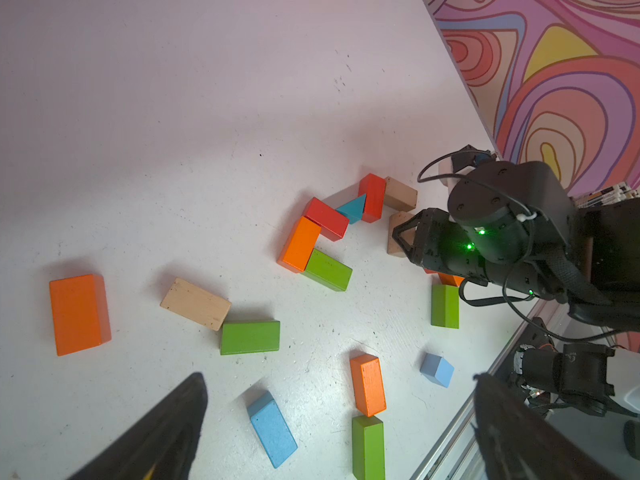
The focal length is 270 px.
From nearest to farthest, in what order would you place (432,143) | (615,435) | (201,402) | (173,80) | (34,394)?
(201,402), (34,394), (173,80), (432,143), (615,435)

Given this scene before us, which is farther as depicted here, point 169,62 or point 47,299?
point 169,62

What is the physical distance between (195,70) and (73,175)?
17.8 centimetres

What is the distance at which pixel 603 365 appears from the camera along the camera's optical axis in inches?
13.85

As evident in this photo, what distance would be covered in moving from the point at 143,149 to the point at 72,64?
10.6 centimetres

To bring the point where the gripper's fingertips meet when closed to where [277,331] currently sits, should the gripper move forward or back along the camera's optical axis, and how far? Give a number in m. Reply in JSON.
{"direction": "forward", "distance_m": 0.205}

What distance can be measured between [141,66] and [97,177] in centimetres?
13.6

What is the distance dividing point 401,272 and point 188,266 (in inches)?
11.47

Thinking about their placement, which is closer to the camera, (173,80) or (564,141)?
(173,80)

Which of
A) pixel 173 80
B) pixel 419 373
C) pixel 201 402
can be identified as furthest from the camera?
pixel 419 373

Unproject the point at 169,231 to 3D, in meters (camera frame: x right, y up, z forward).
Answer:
(-0.164, 0.009, 0.305)

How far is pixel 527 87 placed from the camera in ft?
1.719

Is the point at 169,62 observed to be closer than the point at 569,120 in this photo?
Yes

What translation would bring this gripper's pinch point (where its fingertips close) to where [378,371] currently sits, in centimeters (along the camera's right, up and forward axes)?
(6.8, -10.6, 24.1)

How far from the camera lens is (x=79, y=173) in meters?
0.285

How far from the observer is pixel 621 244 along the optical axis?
0.183m

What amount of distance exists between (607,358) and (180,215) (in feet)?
1.926

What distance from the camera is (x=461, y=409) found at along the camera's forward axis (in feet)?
1.346

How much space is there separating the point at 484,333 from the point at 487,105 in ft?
1.581

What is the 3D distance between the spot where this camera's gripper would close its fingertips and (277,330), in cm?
21.6

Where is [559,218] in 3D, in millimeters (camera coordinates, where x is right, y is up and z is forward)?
(172, 14, 182)

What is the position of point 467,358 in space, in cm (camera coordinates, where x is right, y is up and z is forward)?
(24.3, -18.2, 43.0)

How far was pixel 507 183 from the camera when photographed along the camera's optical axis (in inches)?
7.94

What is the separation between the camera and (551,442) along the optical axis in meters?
0.061

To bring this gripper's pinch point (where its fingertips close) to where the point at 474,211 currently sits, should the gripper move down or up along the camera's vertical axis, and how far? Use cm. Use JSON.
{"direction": "up", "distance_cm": 7.1}

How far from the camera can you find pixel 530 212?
182 millimetres

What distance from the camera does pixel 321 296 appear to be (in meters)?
0.357
